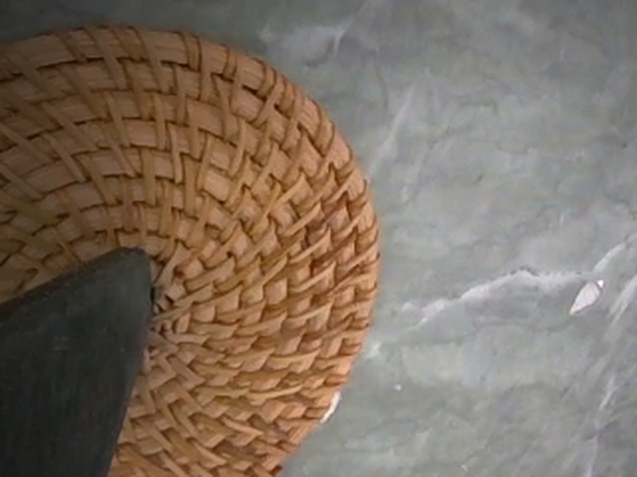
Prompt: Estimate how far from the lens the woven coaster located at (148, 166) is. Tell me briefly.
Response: The camera is 0.152 meters from the woven coaster located at (148, 166).

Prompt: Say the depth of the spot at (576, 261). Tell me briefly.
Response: About 0.218 meters from the camera.

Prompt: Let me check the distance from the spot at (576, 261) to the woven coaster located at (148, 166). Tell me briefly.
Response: Roughly 0.117 meters in a straight line.

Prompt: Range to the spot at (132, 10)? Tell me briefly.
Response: Somewhere near 0.147 meters.

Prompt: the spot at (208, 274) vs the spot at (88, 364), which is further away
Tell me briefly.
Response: Farther: the spot at (208, 274)

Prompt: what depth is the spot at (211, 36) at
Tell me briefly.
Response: It's 0.155 meters away.

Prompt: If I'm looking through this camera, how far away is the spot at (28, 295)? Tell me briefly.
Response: Estimated at 0.126 meters.

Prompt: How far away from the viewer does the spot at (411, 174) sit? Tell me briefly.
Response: That's 0.185 meters.

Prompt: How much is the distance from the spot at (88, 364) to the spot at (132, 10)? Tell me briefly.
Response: Around 0.058 meters.

